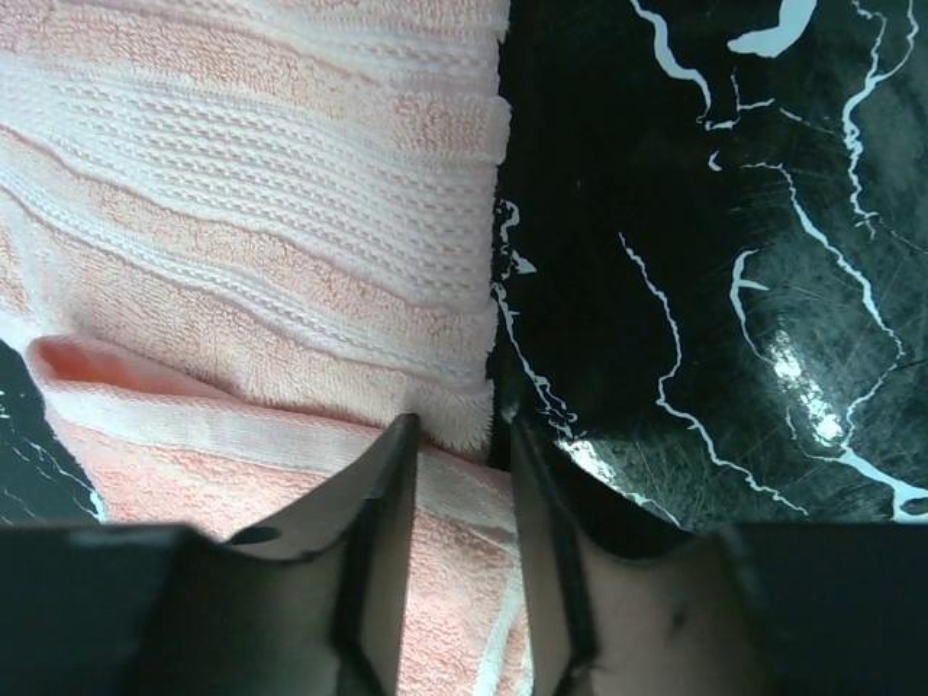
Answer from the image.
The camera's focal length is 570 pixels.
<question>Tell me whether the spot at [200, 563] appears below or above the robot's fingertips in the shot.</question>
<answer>In the shot, the spot at [200, 563] is below the robot's fingertips.</answer>
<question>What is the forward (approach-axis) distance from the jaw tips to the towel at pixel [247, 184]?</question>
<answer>Approx. 1.4 inches.</answer>
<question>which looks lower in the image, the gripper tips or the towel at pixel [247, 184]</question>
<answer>In the image, the gripper tips appear lower than the towel at pixel [247, 184].</answer>
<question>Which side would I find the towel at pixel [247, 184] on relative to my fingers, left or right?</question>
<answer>The towel at pixel [247, 184]? left.</answer>
